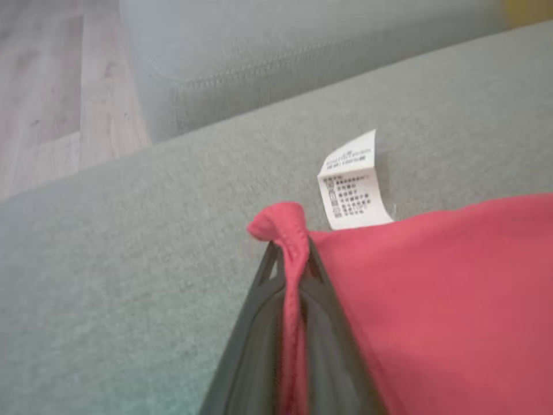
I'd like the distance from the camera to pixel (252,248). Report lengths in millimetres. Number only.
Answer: 119
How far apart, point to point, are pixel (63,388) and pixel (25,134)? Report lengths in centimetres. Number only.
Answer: 112.5
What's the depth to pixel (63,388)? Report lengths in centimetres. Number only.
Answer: 9.4
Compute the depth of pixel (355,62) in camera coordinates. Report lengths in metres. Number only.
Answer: 0.354
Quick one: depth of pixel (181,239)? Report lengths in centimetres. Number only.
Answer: 12.8
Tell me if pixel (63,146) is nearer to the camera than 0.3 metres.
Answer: no
